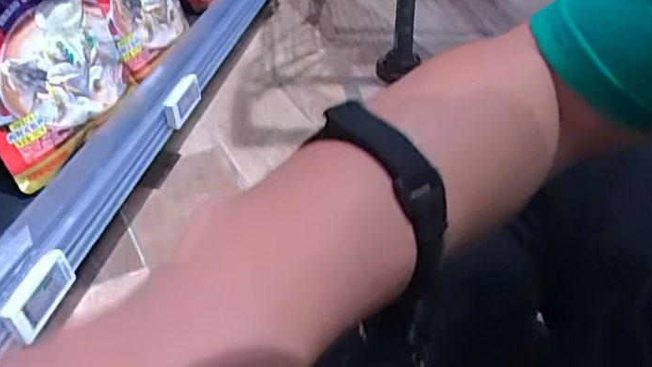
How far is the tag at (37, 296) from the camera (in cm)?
50.2
